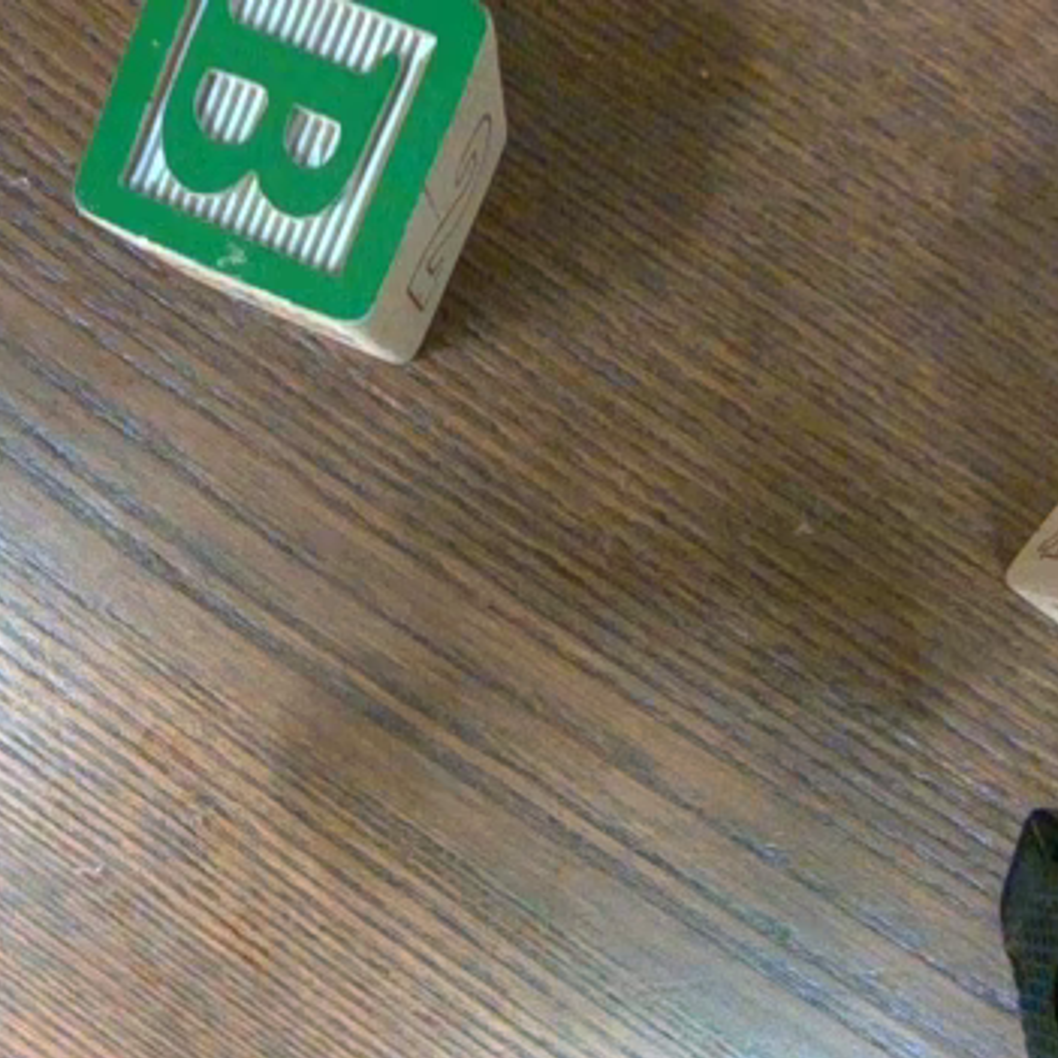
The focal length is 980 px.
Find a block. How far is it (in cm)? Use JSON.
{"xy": [302, 131], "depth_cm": 9.2}
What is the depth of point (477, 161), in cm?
10.9
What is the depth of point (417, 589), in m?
0.122
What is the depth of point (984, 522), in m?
0.116
